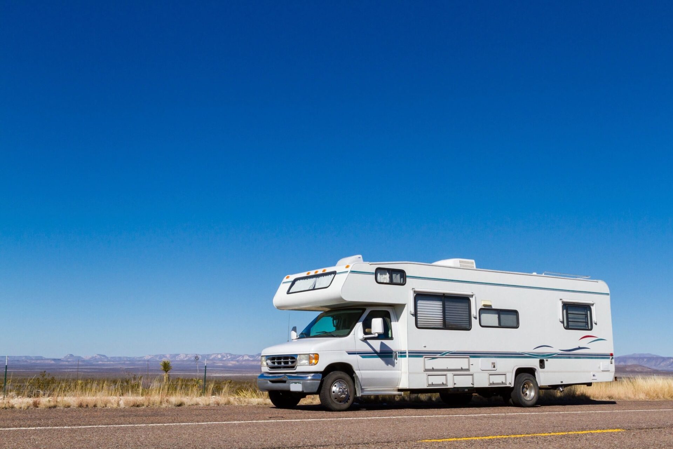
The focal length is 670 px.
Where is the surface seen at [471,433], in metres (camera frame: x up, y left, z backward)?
(-2.95, -1.91, -9.42)

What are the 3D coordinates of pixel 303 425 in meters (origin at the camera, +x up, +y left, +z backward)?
(-3.02, 0.49, -10.00)

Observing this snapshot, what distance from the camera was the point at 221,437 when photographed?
8531 mm

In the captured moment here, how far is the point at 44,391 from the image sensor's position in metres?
20.5

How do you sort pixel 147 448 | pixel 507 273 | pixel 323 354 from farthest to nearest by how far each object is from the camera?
pixel 507 273, pixel 323 354, pixel 147 448

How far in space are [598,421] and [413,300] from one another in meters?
4.49

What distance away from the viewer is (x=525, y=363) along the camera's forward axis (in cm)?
1606

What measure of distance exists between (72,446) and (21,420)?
3546mm

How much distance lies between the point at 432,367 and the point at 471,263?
9.56 feet

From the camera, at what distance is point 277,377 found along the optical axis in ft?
44.9

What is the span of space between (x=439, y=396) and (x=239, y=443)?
11.7m

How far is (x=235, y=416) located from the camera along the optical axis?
11.4m

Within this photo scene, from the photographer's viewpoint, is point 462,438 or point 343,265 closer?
point 462,438

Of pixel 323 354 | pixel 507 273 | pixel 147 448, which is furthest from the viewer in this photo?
pixel 507 273

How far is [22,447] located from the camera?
7.52 meters

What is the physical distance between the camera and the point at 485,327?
15555 millimetres

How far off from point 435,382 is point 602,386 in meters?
9.35

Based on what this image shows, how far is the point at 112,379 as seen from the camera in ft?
187

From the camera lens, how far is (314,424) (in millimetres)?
10188

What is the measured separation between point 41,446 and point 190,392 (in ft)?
31.7

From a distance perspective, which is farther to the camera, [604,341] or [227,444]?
[604,341]

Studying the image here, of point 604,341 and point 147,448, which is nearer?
point 147,448

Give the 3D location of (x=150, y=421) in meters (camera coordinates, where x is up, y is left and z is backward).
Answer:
(-3.11, 2.93, -10.54)
